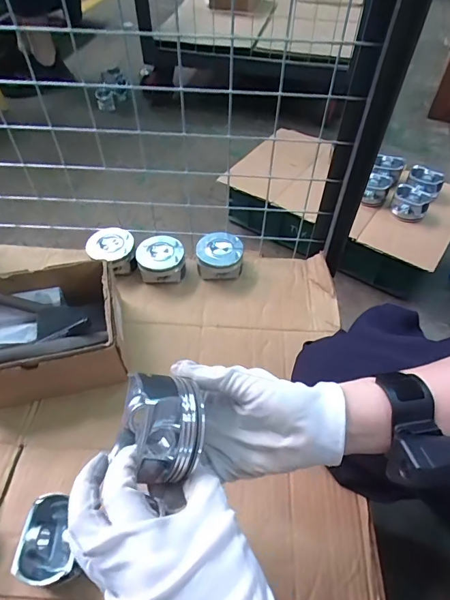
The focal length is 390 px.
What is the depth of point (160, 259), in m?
0.610
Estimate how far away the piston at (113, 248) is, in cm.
64.1
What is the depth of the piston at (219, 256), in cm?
64.7
